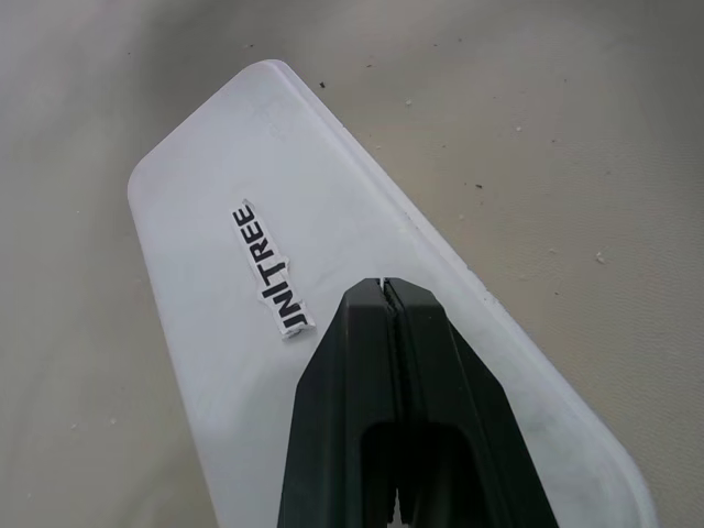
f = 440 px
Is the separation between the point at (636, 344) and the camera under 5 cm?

No.

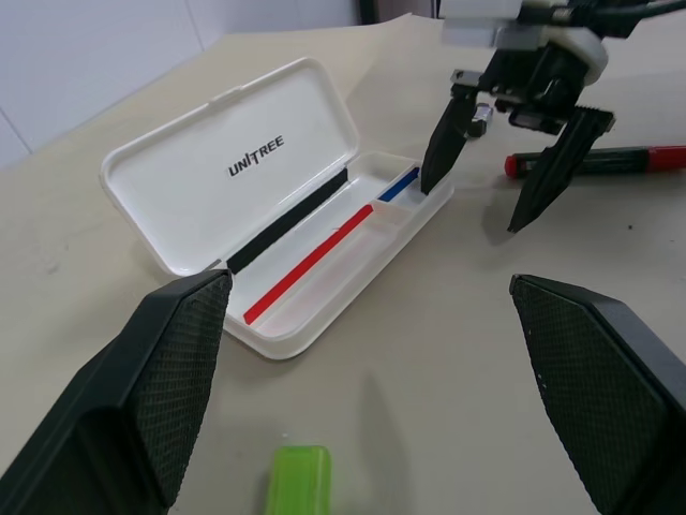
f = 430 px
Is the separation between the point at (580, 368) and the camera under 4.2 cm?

No.

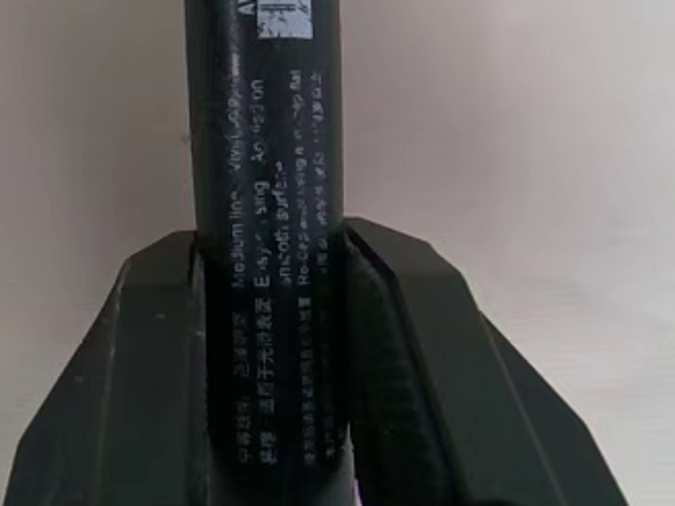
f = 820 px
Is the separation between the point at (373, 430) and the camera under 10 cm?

Yes.

